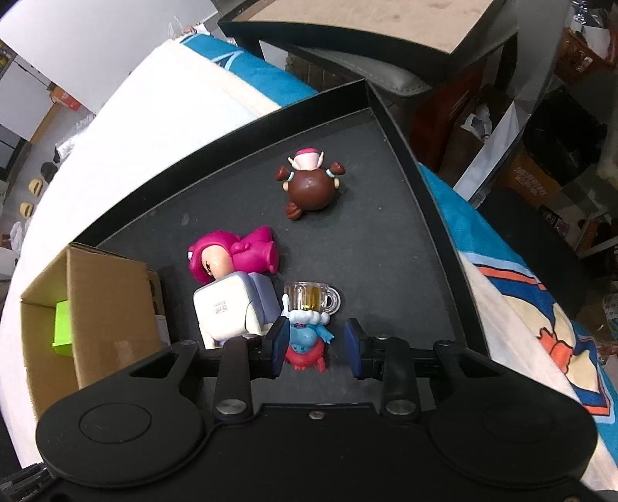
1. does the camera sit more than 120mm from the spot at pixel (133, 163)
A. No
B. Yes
B.
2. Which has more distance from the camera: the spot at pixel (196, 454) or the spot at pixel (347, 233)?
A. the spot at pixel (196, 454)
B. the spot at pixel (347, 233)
B.
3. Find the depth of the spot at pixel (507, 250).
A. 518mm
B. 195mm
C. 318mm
B.
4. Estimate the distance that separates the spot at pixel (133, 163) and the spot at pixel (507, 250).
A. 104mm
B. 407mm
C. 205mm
B.
